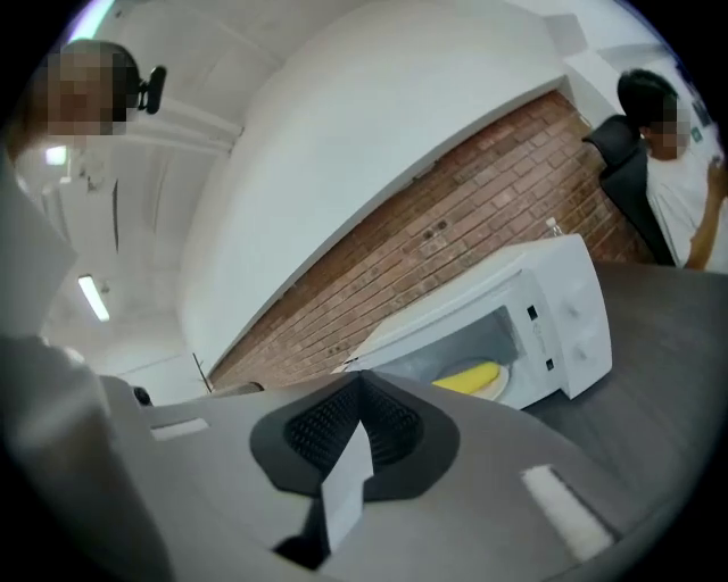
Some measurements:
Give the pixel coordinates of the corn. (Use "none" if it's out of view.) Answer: <469, 375>
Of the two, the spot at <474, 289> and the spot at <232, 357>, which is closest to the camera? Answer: the spot at <474, 289>
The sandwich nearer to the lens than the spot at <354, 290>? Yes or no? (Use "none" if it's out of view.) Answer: none
